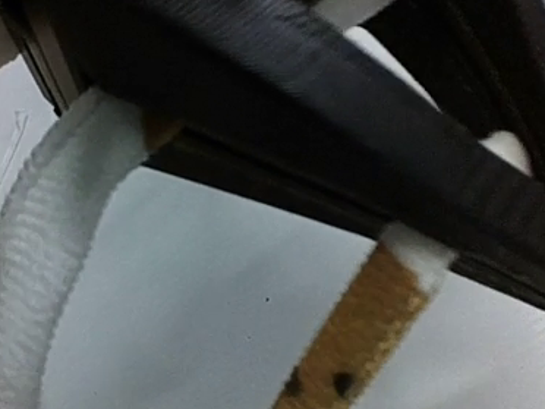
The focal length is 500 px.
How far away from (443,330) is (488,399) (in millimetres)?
32

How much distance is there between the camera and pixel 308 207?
0.073 meters

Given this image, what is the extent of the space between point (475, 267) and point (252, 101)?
40 mm

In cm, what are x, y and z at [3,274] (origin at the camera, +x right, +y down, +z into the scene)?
(-3.0, 0.8, 5.0)

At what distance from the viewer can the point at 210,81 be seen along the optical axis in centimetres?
4.5

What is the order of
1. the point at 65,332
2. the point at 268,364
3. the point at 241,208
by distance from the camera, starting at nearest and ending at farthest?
the point at 268,364, the point at 241,208, the point at 65,332

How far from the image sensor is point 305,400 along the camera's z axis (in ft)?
0.207

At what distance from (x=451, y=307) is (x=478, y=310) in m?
0.010

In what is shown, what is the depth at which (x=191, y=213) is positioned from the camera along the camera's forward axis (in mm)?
267

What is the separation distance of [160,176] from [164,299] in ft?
0.253

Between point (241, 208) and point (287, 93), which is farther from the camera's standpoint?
point (241, 208)

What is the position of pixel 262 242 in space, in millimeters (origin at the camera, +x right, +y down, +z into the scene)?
(-4, 18, 235)

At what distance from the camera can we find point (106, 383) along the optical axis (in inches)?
10.16

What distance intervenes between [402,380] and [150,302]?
14.4 centimetres

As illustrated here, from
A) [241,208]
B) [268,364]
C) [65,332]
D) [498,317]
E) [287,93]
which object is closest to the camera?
[287,93]

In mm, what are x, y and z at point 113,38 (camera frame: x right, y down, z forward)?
(-15, -16, 43)

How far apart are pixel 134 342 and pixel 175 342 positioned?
31 millimetres

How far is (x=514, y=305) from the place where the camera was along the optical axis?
0.542ft

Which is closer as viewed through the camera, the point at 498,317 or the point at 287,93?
the point at 287,93

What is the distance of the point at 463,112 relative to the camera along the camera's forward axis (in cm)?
7.9

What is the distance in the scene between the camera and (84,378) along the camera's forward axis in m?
0.269

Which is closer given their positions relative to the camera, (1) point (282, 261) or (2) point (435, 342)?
(2) point (435, 342)

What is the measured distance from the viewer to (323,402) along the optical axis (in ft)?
0.203
